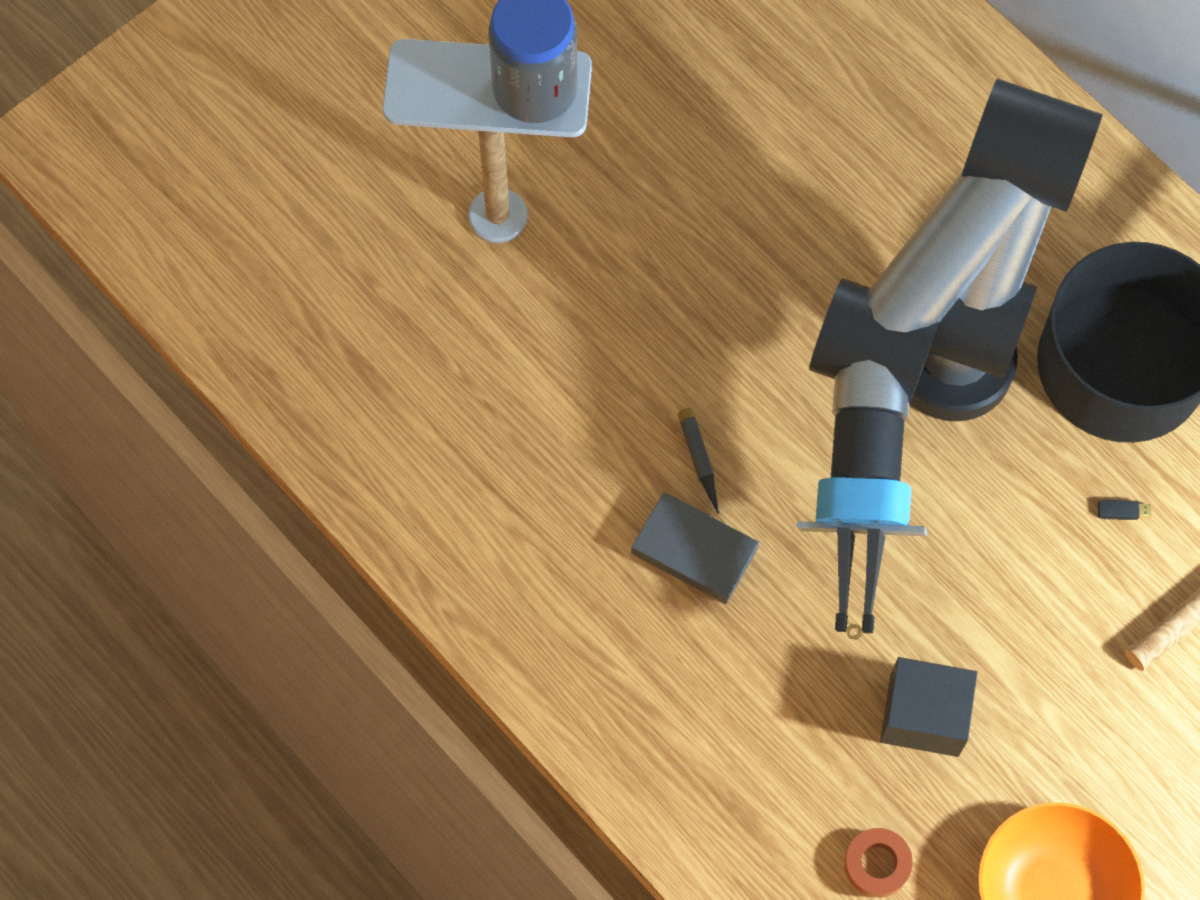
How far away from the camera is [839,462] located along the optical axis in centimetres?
222.7

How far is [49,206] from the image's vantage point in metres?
2.453

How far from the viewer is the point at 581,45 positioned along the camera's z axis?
251.8 centimetres

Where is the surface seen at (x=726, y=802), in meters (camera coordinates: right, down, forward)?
(0.115, 0.319, 2.247)

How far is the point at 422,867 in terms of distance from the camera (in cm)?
277.6

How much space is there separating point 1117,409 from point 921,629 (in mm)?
272

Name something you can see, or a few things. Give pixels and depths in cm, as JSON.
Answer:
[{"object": "marker", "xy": [698, 453], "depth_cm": 234.8}]

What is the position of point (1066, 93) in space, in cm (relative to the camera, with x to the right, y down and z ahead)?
(47.1, -36.0, 250.1)

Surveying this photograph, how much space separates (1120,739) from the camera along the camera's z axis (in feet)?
7.442

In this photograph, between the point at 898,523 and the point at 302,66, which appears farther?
the point at 302,66

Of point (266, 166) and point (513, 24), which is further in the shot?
point (266, 166)

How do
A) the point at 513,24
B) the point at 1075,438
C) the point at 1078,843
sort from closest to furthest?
the point at 513,24, the point at 1078,843, the point at 1075,438

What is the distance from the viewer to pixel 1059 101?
2.152m

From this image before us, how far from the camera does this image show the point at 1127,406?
7.482 feet

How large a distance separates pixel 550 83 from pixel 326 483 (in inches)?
18.49

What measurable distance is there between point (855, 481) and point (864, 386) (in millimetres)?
87

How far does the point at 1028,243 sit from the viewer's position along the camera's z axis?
7.216 feet

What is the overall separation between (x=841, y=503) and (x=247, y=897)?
1.203 metres
